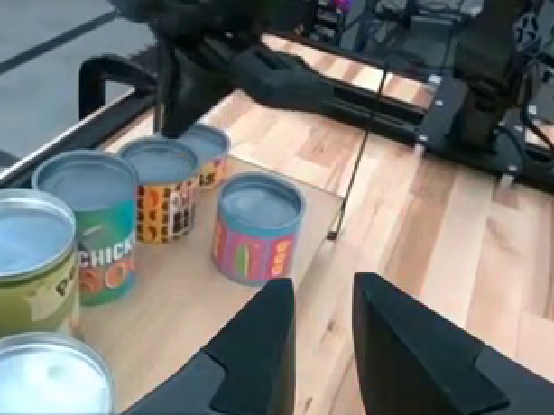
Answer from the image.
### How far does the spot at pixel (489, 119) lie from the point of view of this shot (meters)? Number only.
0.687

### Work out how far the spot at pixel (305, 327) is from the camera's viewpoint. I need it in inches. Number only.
18.5

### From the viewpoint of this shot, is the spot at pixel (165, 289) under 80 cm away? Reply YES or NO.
YES

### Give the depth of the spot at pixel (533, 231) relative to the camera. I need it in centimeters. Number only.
63.3

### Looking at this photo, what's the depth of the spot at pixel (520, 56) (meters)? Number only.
0.618

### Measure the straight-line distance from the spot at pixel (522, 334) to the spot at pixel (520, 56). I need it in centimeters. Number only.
29.4

